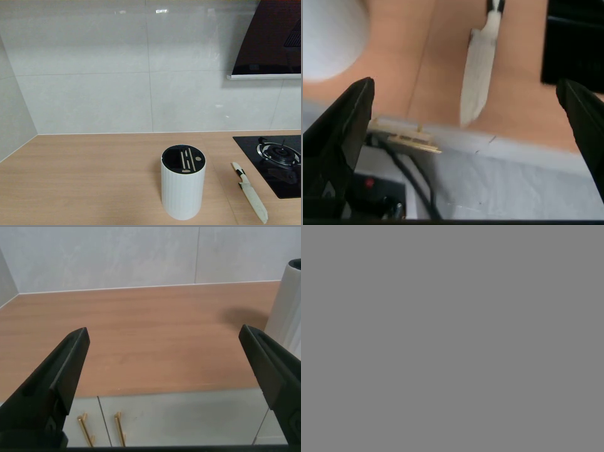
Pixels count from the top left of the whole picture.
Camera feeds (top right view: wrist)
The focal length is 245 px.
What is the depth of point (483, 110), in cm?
37.4
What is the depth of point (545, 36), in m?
0.412
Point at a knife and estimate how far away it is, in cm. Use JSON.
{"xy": [481, 57], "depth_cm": 39.7}
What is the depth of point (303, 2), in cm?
27.4
